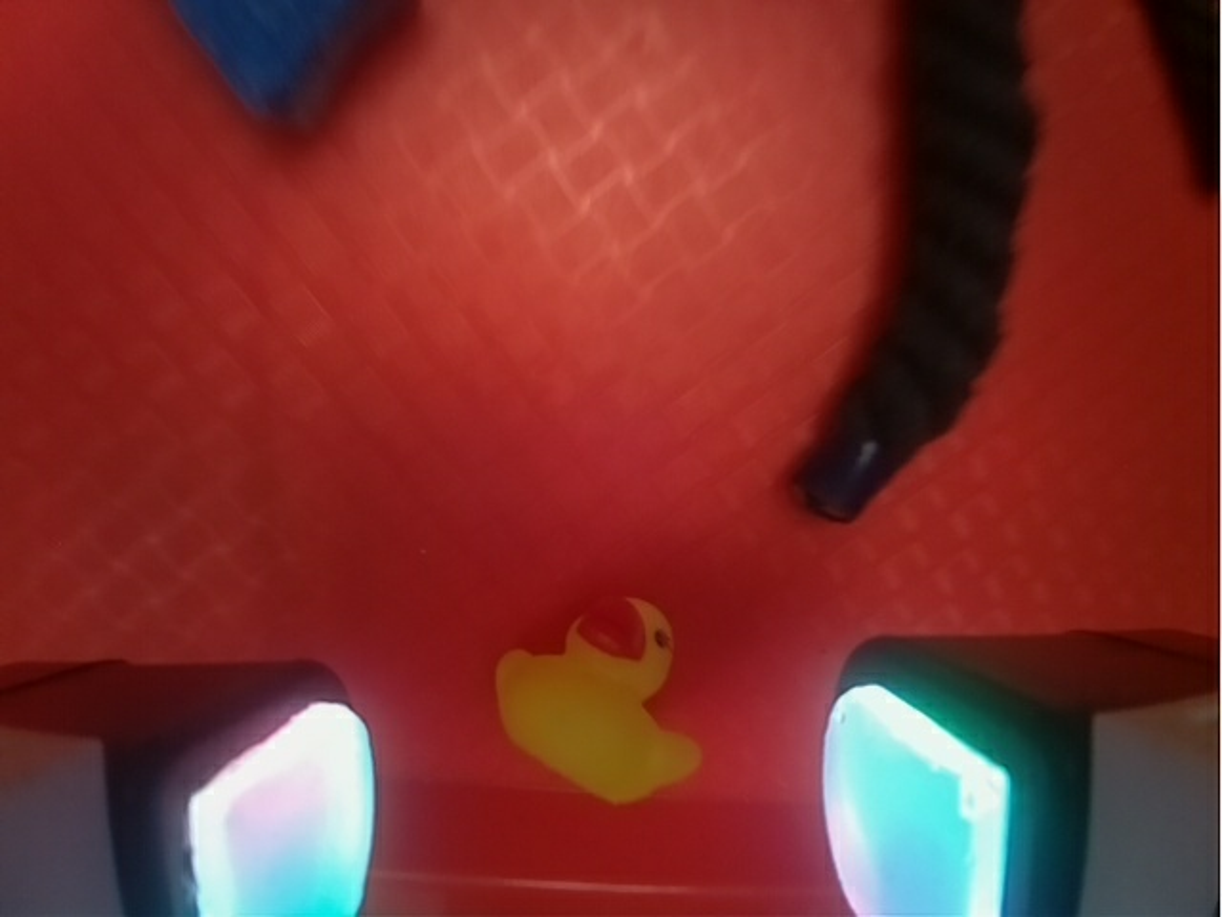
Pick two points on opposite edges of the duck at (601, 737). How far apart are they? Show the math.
Physical size ≈ 2.8 cm
Edges: (574, 623), (617, 803)
Size in pixels = √((617 - 574)² + (803 - 623)²) = 185 px
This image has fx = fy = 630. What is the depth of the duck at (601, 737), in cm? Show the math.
Depth = focal length · physical size / size in pixels = 630 · 2.8 / 185 = 9.5 cm
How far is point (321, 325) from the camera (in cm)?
9.6
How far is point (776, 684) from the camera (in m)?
0.119
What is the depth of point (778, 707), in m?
0.120
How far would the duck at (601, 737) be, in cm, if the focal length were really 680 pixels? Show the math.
Depth = focal length · physical size / size in pixels = 680 · 2.8 / 185 = 10.3 cm
